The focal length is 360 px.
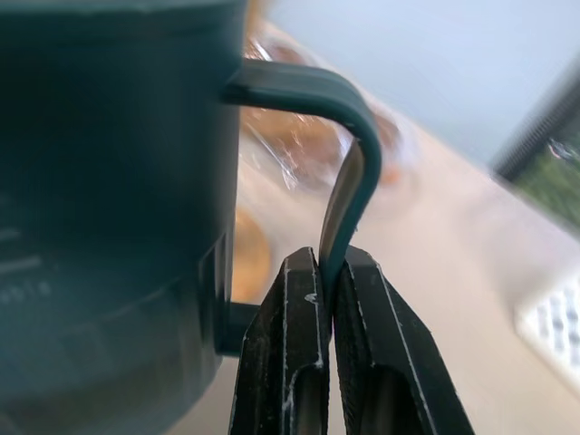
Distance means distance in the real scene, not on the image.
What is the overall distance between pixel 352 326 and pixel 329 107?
0.129 feet

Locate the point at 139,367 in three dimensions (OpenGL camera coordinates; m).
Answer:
(-0.034, -0.035, -0.084)

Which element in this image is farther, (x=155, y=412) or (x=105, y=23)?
(x=155, y=412)

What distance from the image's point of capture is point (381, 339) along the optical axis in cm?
6.1

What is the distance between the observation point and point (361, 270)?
7.4cm

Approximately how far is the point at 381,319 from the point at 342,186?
0.03 m

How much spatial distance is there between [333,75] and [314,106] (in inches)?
0.42

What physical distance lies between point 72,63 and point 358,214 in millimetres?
56

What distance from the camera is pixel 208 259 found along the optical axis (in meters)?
0.08

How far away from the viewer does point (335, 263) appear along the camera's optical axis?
0.251 feet

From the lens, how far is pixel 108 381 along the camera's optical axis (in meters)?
0.08

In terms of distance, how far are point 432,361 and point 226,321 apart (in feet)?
0.19

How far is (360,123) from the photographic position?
0.06 meters

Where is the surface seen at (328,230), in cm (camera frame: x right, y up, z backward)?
(0.9, -0.3, -7.7)

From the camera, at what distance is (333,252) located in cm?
7.5

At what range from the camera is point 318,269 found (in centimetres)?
7.9

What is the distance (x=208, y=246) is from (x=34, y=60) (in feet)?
0.15

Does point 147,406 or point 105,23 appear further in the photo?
point 147,406

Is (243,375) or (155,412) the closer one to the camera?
(243,375)

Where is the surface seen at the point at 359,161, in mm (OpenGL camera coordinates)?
(13, 10, -64)

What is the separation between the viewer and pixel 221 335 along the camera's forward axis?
0.10 metres
